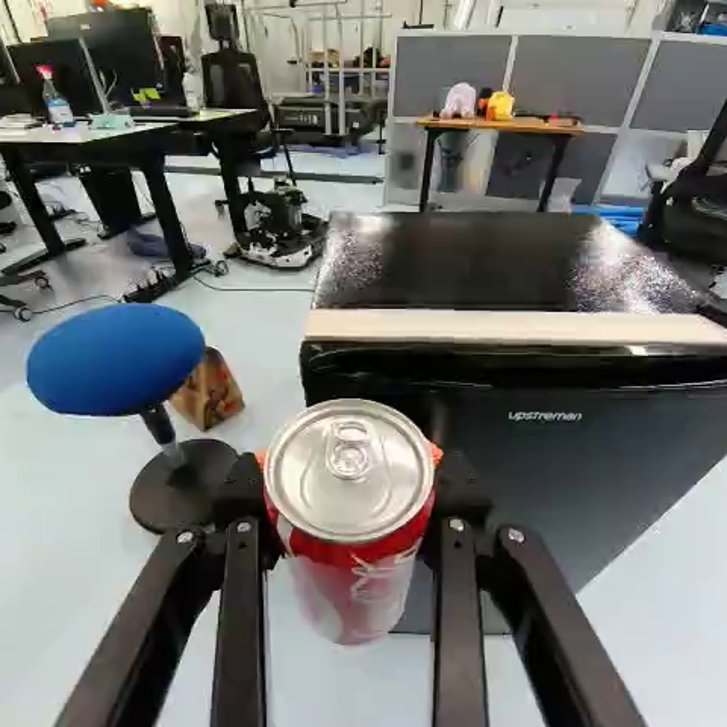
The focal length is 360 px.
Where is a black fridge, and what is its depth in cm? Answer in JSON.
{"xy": [591, 408], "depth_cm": 34.4}
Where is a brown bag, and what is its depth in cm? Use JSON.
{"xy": [206, 400], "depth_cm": 123.3}
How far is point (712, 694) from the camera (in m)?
0.73
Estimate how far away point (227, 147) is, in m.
2.10
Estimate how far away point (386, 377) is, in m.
0.34
